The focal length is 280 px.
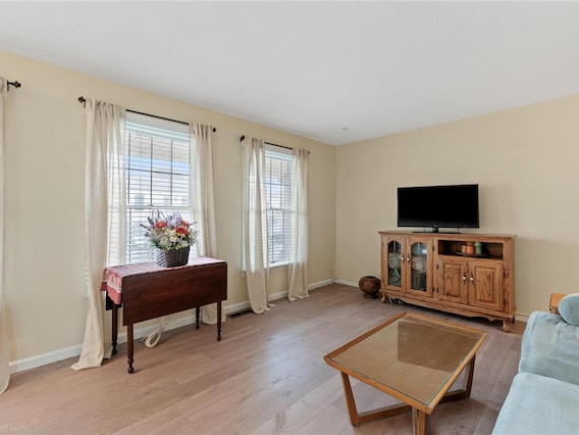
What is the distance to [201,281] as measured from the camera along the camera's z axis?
2.56m

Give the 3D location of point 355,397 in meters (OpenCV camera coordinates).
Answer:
(0.44, 1.21, 1.90)

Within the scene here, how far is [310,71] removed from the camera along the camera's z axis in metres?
2.40

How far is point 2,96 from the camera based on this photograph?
77.5 inches

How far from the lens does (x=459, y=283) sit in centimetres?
333

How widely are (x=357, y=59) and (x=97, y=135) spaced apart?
2280 millimetres

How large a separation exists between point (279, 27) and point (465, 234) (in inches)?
117

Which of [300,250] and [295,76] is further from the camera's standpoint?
[300,250]

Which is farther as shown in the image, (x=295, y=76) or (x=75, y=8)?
(x=295, y=76)

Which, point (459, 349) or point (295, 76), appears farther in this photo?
point (295, 76)

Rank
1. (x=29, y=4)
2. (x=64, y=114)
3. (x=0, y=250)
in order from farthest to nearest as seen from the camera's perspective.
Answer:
(x=64, y=114), (x=0, y=250), (x=29, y=4)

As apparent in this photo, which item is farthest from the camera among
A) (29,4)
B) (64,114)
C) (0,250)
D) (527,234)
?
(527,234)

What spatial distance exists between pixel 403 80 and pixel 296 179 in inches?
78.7

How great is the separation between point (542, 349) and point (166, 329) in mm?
3018

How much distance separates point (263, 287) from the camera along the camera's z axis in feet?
11.9

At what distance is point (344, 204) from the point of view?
4.93 meters

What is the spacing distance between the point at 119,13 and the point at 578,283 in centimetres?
462

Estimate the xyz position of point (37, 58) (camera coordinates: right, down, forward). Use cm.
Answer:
(-200, -126, 213)

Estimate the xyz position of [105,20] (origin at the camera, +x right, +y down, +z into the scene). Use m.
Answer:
(-1.17, -1.25, 1.73)

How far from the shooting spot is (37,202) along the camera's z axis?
214cm

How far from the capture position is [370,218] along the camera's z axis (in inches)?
180

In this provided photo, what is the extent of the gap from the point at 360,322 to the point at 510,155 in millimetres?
2590

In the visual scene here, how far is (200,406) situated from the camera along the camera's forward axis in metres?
1.77
